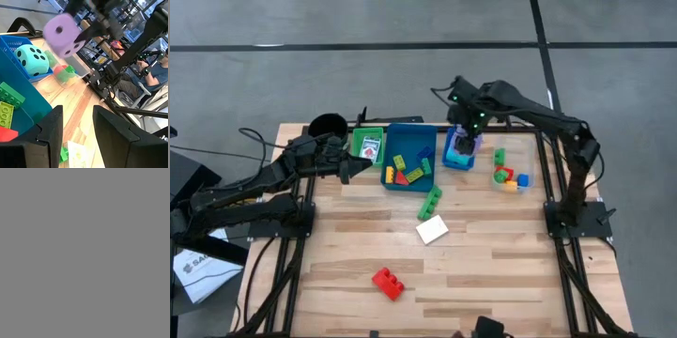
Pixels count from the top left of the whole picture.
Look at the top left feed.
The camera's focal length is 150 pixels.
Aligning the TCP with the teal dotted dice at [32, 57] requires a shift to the left.
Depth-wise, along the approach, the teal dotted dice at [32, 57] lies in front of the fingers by 30.3 cm.
